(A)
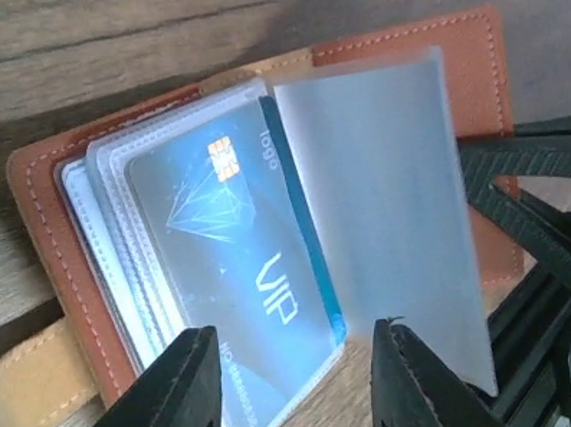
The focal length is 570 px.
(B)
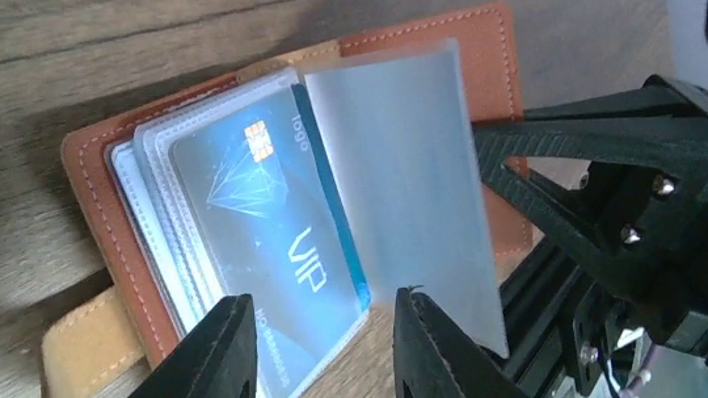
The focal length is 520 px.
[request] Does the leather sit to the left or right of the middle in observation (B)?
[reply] Right.
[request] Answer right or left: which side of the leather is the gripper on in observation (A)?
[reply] Left.
